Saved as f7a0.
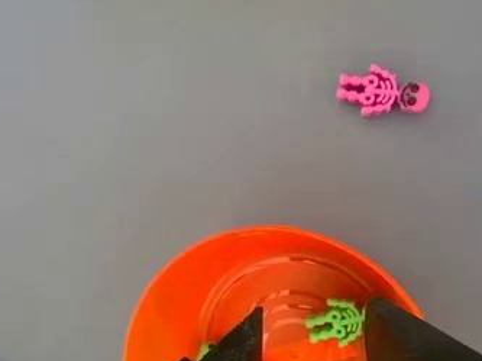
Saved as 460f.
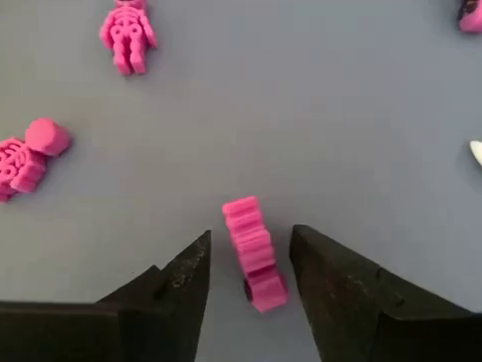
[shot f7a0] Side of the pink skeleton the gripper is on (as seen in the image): left
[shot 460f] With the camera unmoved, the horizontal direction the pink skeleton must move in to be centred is right.
